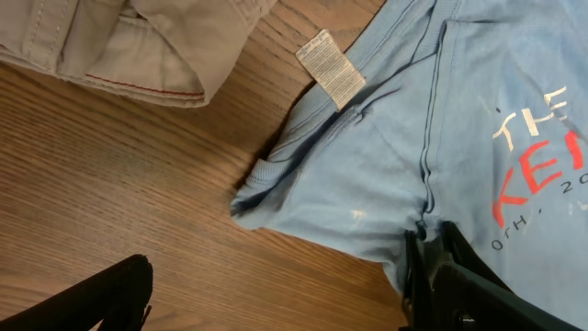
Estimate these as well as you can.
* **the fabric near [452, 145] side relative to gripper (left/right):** Right
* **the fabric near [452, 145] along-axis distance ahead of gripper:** 155mm
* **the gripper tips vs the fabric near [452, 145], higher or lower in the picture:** Lower
